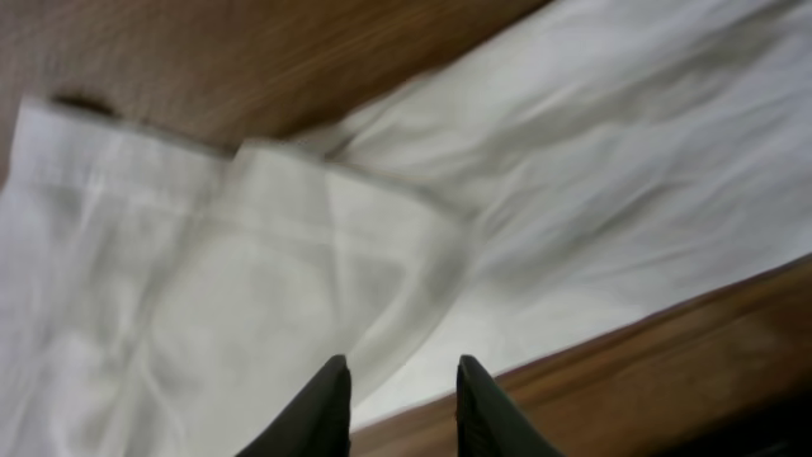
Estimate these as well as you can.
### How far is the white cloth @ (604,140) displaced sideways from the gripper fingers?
Right by 8.0 centimeters

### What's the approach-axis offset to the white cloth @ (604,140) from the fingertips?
9.2 centimeters

